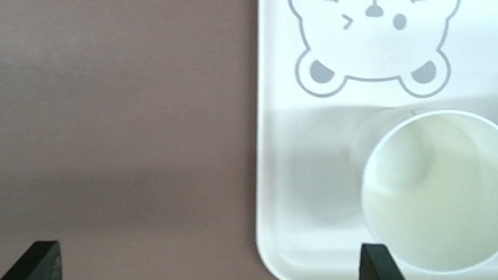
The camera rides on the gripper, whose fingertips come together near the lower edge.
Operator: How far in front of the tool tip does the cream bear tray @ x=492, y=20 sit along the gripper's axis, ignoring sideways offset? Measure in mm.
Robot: 149 mm
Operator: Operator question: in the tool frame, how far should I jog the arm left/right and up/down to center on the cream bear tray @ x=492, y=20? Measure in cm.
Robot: 16 cm to the right / 9 cm up
